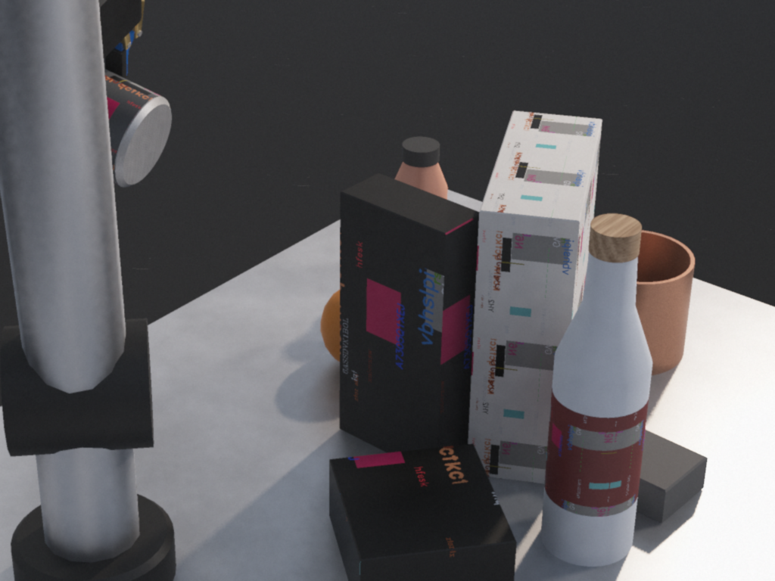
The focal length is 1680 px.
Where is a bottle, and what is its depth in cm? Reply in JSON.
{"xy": [599, 407], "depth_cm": 101.7}
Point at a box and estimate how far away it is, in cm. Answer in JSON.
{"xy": [419, 517], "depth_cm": 104.2}
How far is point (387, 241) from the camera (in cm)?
110.0
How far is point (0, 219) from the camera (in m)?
2.84
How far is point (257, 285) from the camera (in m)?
1.39
